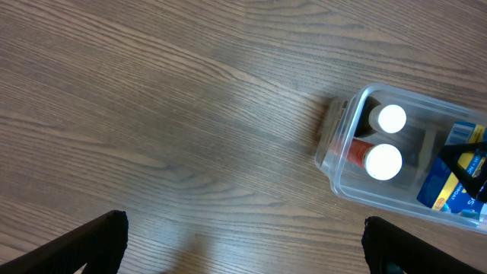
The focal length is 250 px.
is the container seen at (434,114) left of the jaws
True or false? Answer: false
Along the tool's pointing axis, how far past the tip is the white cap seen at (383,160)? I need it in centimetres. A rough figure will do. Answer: The forward offset of the white cap seen at (383,160) from the gripper's fingertips along the gripper's pointing direction is 12 centimetres.
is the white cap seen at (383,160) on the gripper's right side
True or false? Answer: true
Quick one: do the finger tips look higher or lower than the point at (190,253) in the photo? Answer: The finger tips are higher in the photo.
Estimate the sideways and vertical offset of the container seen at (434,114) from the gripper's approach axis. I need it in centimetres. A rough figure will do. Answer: In gripper coordinates, pointing the fingers straight at the container seen at (434,114) calls for a shift of 29 centimetres right and 6 centimetres down.
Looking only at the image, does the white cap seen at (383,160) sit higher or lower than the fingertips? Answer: The white cap seen at (383,160) is higher in the image.
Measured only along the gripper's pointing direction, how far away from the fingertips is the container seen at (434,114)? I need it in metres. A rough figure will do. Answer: The forward offset of the container seen at (434,114) from the gripper's fingertips along the gripper's pointing direction is 0.28 metres.
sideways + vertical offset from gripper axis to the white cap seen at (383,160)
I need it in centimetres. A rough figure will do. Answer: The alignment correction needed for the white cap seen at (383,160) in the gripper's own frame is 13 centimetres right and 5 centimetres down.
